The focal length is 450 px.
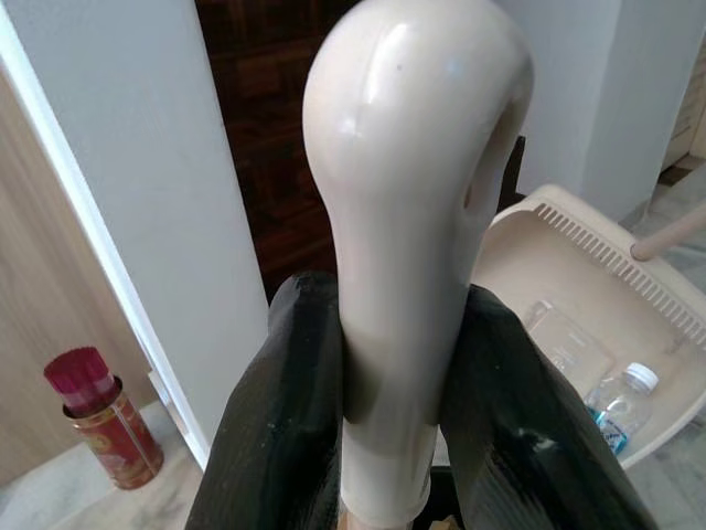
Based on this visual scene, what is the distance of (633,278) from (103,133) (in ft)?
1.742

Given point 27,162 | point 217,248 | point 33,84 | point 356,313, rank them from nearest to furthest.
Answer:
1. point 356,313
2. point 33,84
3. point 217,248
4. point 27,162

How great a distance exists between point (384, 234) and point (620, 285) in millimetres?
512

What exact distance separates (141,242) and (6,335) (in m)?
0.596

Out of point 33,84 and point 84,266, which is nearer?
point 33,84

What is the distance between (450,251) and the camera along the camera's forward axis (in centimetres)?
6.2

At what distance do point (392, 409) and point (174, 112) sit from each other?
1.429 ft

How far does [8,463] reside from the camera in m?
0.934

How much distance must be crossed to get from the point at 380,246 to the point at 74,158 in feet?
1.423

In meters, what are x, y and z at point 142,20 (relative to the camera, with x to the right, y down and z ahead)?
(-0.187, -0.210, 0.386)

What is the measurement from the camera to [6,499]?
3.040ft

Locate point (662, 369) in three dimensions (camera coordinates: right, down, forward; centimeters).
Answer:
(31.8, 11.1, 47.0)

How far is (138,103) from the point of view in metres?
0.411

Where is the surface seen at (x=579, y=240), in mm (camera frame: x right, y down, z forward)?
(242, -25, 491)

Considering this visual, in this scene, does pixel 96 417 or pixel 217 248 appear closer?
pixel 217 248

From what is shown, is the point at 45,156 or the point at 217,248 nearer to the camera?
the point at 217,248

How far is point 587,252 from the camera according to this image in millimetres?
494

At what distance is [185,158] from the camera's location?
45.9cm

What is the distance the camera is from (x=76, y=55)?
368 mm

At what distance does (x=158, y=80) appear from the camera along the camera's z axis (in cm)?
41.3

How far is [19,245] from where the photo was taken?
0.799m

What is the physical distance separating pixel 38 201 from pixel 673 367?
97.4 centimetres

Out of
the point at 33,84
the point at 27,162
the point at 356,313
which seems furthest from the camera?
the point at 27,162
